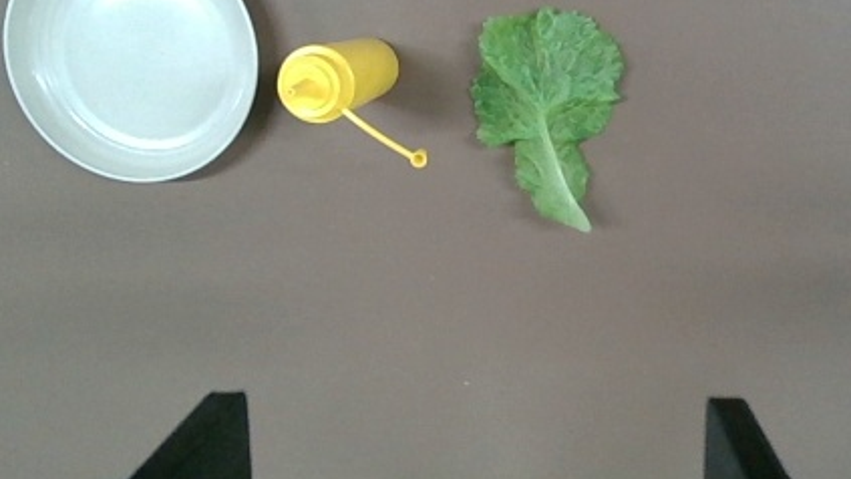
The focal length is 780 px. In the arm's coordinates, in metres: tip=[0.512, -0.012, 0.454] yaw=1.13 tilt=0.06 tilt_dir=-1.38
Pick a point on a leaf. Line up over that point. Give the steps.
Leaf: pixel (546, 97)
Going straight down, the gripper lands at: (542, 126)
Gap right in the image ≈ 0.003 m
Gap up in the image ≈ 0.022 m
Image right, in the arm's axes = (cos(yaw), sin(yaw)) = (cos(1.13), sin(1.13)) = (0.427, 0.904)
Image up, in the arm's axes = (-sin(yaw), cos(yaw)) = (-0.904, 0.427)
Move = gap right · image right + gap up · image up = 0.003 · (0.427, 0.904) + 0.022 · (-0.904, 0.427) = (-0.019, 0.012) m
Target = tip + move = (0.512, -0.012) + (-0.019, 0.012) = (0.493, 0.000) m
Length of the move = √((-0.019)² + 0.012²) = 0.022 m
Lined up to begin with (within 0.02 m)? 0.022 ≥ 0.02, so no
